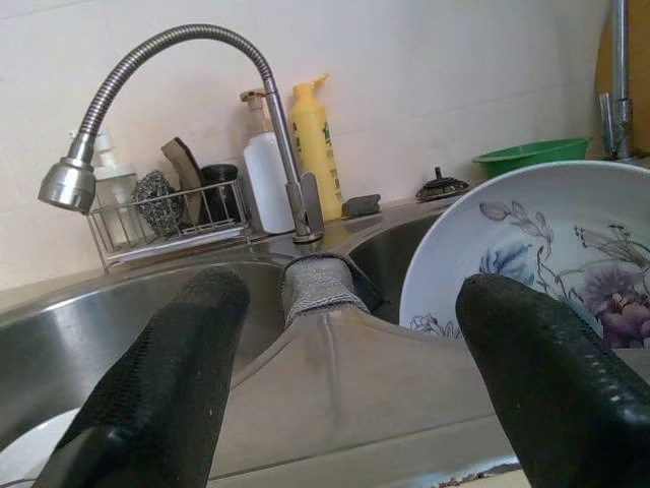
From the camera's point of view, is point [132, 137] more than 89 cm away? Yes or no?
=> No
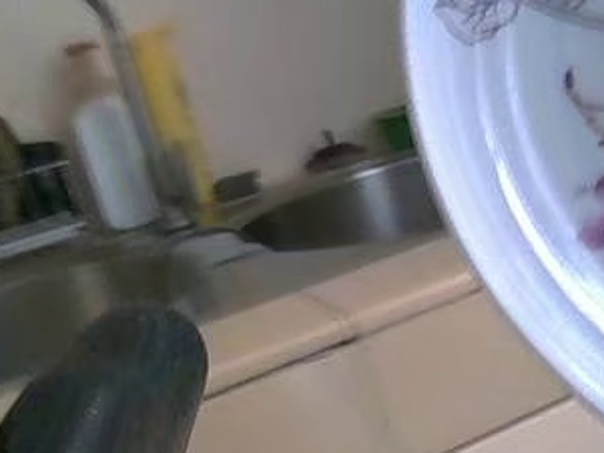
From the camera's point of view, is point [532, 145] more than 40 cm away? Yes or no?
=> No
